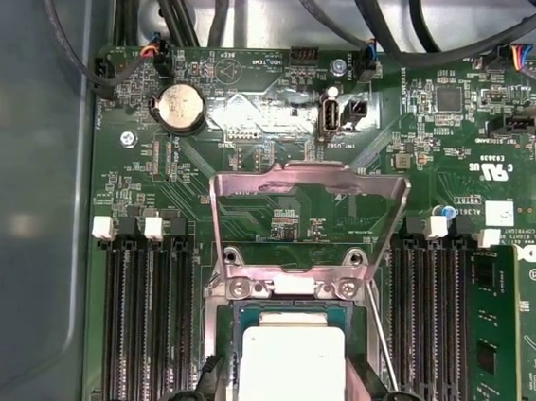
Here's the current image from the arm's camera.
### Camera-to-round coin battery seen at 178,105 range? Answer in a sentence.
From the look of it, the round coin battery seen at 178,105 is 16.5cm from the camera.

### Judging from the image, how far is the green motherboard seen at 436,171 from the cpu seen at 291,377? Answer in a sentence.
Taking depth into account, the green motherboard seen at 436,171 and the cpu seen at 291,377 are 11.1cm apart.

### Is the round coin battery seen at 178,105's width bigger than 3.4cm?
No

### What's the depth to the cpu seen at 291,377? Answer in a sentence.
In camera coordinates, the cpu seen at 291,377 has a depth of 15.0cm.

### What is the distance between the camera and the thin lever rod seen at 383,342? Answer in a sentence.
The thin lever rod seen at 383,342 sits 16.3cm from the camera.

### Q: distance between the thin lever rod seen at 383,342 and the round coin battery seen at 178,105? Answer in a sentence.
The thin lever rod seen at 383,342 and the round coin battery seen at 178,105 sit about 13.7cm from each other.

